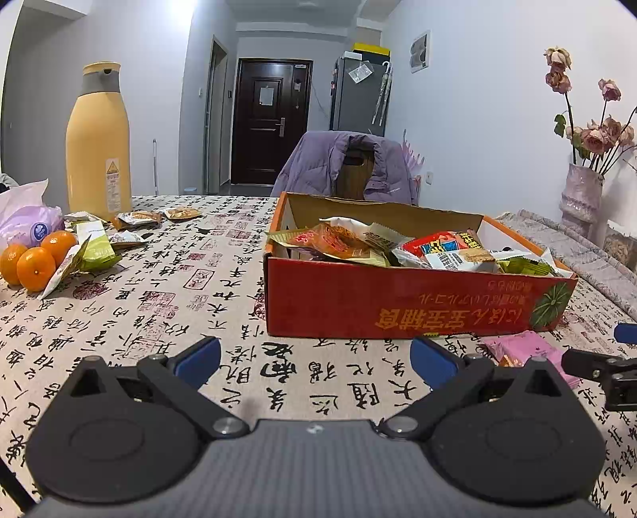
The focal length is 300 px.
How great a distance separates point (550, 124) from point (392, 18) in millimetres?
2688

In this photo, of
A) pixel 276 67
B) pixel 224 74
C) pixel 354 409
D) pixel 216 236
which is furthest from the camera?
pixel 276 67

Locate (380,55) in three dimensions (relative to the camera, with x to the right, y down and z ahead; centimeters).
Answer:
(68.3, -225.3, 255.4)

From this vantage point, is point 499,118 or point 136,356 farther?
point 499,118

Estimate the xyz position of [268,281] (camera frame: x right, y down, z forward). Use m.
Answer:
(-0.034, 0.011, 0.211)

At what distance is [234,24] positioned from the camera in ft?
10.428

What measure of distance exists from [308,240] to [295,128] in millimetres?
4653

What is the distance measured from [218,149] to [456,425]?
427.8 centimetres

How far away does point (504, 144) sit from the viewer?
3.502 ft

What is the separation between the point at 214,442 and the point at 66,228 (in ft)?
1.595

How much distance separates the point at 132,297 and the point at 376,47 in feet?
11.323

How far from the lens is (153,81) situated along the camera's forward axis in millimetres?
2006

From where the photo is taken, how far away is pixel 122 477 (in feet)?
0.116

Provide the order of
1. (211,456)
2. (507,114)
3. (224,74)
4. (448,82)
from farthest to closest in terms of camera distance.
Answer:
(224,74)
(448,82)
(507,114)
(211,456)

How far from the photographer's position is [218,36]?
266.8cm

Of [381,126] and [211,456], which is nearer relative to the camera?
[211,456]

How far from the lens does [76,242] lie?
289 mm

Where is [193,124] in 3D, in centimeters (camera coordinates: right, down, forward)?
(-125.3, -144.4, 261.9)

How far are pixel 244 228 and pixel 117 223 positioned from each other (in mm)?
224

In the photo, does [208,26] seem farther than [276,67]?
No

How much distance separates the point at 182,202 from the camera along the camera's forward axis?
0.596 meters

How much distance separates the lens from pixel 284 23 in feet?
10.968

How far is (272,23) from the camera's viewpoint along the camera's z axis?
3323 millimetres
